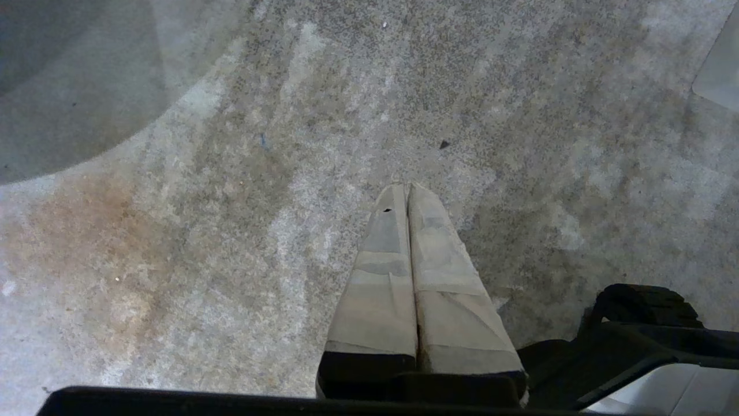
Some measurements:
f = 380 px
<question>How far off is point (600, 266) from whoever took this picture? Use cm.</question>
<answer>52.3</answer>
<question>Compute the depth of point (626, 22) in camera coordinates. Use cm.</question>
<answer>47.9</answer>
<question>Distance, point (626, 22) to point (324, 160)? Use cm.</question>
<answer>43.5</answer>
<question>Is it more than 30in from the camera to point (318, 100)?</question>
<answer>no</answer>
